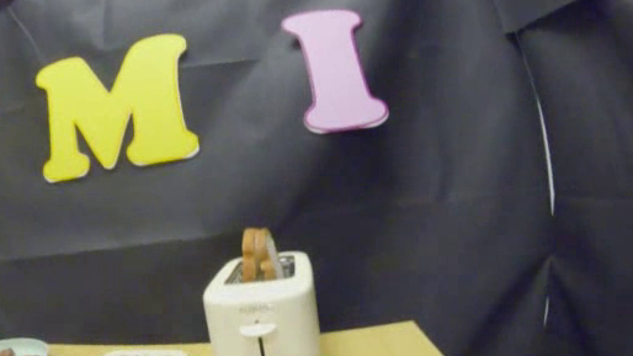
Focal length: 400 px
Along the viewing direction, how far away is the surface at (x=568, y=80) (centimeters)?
61.2 cm
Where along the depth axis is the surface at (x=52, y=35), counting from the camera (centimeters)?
69.5 cm
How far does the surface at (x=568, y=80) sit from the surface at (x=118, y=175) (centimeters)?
87.7 cm
